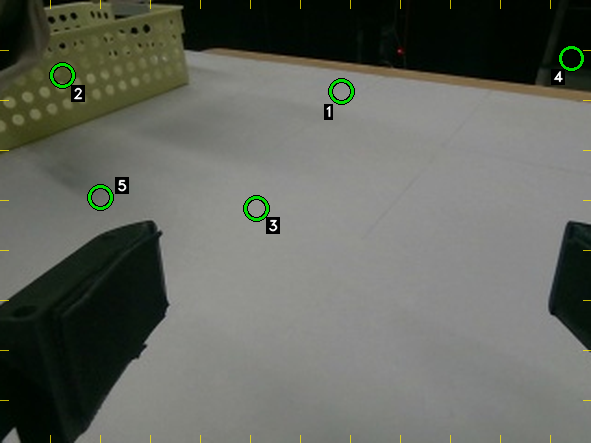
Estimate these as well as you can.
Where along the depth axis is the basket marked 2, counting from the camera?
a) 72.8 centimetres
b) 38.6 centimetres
b) 38.6 centimetres
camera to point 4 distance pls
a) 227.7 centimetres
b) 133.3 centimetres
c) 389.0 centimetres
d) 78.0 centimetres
b) 133.3 centimetres
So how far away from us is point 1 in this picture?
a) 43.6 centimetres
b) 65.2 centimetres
a) 43.6 centimetres
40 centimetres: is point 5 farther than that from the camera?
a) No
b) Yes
a) No
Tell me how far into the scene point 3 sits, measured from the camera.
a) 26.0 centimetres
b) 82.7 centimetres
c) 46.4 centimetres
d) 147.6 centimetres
a) 26.0 centimetres
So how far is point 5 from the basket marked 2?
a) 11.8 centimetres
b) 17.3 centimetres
b) 17.3 centimetres
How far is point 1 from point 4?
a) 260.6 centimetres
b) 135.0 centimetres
b) 135.0 centimetres
